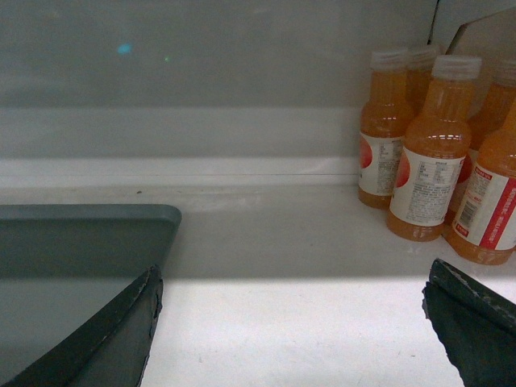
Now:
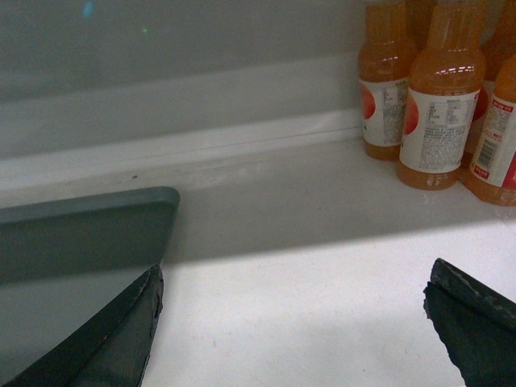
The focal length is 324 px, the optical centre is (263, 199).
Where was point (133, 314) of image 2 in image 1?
on the gripper
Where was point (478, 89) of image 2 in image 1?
[463, 156]
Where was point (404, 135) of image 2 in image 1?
[395, 188]
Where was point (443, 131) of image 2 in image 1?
[430, 189]
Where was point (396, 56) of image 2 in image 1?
[394, 117]
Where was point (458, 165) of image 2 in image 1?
[441, 221]
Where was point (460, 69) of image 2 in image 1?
[449, 137]
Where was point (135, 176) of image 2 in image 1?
[139, 192]
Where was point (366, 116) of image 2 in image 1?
[363, 166]
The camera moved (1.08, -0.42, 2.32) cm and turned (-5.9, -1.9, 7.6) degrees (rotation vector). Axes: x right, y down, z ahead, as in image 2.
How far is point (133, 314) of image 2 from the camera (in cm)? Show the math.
Match in image 1: it moves with the camera, so can't triangulate
Estimated depth ≈ 7.8 cm
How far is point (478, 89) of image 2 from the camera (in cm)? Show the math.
Match in image 1: (463, 156)
Lens distortion: small
Corrected for the turn = (463, 156) rotated by (5.9, 1.9, -7.6) degrees = (473, 92)
Shift in x = 473 - 478 = -5 px, too small to triangulate
Estimated depth ≈ 29.3 cm
